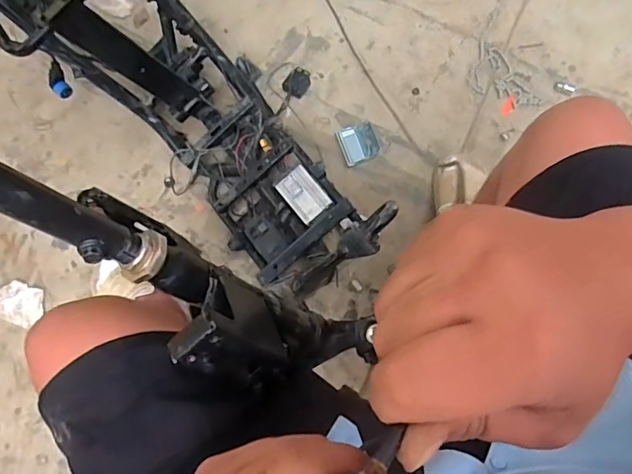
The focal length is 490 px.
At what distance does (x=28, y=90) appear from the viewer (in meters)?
1.210

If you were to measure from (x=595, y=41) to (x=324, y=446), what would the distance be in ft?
4.020

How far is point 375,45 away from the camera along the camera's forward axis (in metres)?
1.140

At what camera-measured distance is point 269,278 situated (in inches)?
37.47

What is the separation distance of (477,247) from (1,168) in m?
0.315

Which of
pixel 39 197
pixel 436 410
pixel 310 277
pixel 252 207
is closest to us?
pixel 436 410

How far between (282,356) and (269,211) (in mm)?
564

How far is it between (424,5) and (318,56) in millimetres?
287

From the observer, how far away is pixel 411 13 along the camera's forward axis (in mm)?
1161

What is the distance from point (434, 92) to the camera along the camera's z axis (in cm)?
109.1

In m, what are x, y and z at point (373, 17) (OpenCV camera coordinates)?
(0.139, -0.523, 1.165)

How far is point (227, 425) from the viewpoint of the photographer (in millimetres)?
419

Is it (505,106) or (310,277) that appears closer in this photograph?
(310,277)

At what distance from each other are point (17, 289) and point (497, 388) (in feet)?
3.633

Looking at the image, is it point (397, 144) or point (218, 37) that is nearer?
point (397, 144)

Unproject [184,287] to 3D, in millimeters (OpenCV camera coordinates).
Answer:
(-113, 44, 442)

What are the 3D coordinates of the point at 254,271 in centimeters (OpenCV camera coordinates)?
(-12.0, 7.0, 100.1)

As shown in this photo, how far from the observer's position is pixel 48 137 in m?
1.159

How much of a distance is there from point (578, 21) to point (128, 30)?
3.495 ft

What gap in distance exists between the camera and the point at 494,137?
3.341ft

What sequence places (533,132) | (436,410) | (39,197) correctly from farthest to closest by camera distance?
(533,132) > (39,197) > (436,410)

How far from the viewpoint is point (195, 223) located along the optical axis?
41.66 inches

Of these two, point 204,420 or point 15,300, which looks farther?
point 15,300
